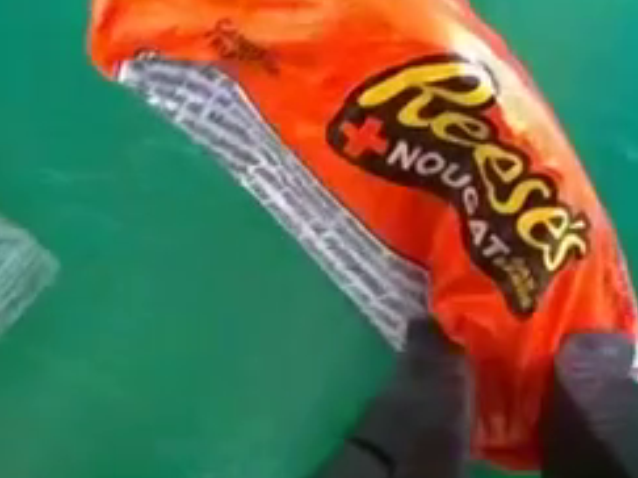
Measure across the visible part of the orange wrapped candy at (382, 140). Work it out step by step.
Actual span ~ 3.4 cm
Edges: (292, 230), (493, 33)
Span in the image = sqrt((493 - 292)**2 + (230 - 33)**2) = 281 px
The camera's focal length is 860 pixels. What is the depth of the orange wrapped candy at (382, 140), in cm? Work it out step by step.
Depth = focal length * actual span / span in the image = 860 * 3.4 / 281 = 10.4 cm
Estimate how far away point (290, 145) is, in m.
0.101
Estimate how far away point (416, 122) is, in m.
0.099
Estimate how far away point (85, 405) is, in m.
0.104
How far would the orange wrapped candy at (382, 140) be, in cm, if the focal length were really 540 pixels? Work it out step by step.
Depth = focal length * actual span / span in the image = 540 * 3.4 / 281 = 6.5 cm
